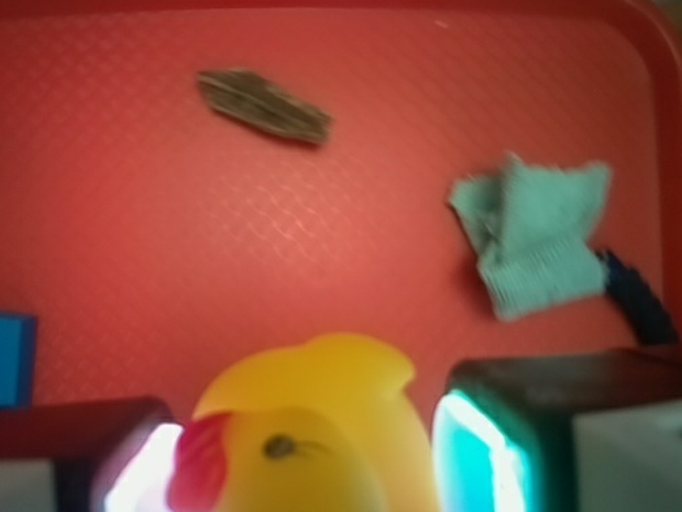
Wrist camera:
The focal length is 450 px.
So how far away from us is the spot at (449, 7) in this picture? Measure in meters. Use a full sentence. The distance between the lens and the spot at (449, 7) is 0.227 m.
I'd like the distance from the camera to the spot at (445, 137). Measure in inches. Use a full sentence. The depth of the spot at (445, 137) is 9.0 in.
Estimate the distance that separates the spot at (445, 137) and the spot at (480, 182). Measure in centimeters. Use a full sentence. The straight-line distance between the spot at (445, 137) and the spot at (480, 182) is 2.8 cm.
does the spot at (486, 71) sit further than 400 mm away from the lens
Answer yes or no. No
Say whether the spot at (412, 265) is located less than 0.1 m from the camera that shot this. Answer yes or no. No
